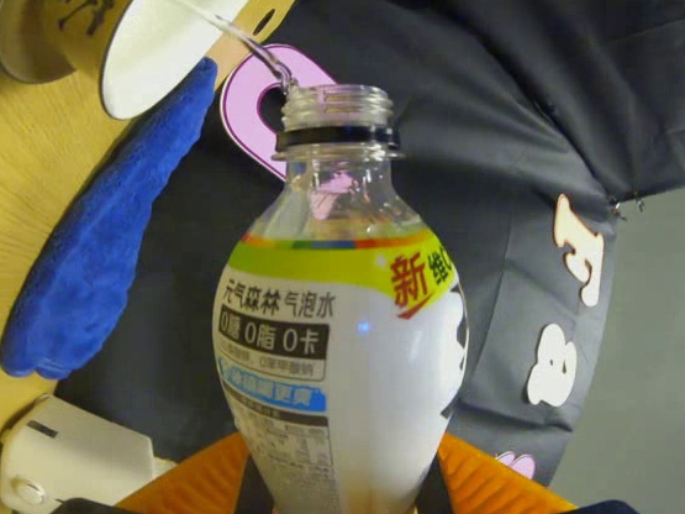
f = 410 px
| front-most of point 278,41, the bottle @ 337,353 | the bottle @ 337,353 |
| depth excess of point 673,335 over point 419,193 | 15.0 centimeters |
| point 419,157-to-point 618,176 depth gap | 13.7 centimeters |
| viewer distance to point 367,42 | 76.0 centimeters |
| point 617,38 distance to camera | 58.8 centimeters |
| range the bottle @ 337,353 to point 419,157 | 83.2 centimeters |
